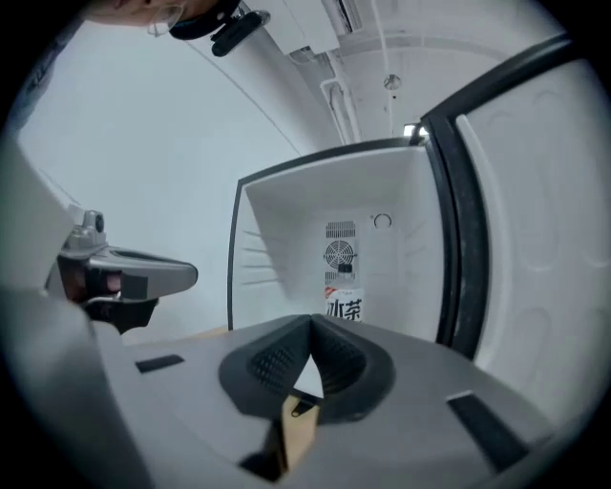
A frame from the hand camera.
the bottle seen at <344, 305> depth: 254 millimeters
d(the bottle seen at <344, 305>, the spot at pixel <360, 265>): 153 millimeters
the spot at pixel <305, 174>/the spot at pixel <358, 144> farther from lens: The spot at pixel <305, 174>
range the spot at pixel <331, 143> to the spot at pixel <439, 267>: 3311 millimeters
the spot at pixel <439, 267> observed depth: 140 millimeters
farther of the spot at pixel <331, 143> and the spot at pixel <303, 244>: The spot at pixel <331, 143>
